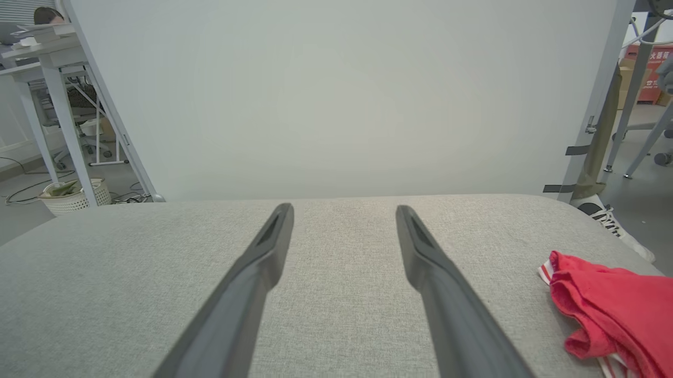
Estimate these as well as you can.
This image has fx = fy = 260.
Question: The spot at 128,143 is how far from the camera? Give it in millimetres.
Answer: 800 mm.

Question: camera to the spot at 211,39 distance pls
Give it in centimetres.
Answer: 58.5 cm.

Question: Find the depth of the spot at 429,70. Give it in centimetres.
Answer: 52.6 cm.

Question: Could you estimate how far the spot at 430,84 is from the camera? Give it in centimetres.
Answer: 53.8 cm.

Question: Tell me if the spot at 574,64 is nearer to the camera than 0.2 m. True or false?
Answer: False.

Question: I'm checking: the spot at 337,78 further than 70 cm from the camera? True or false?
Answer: False.

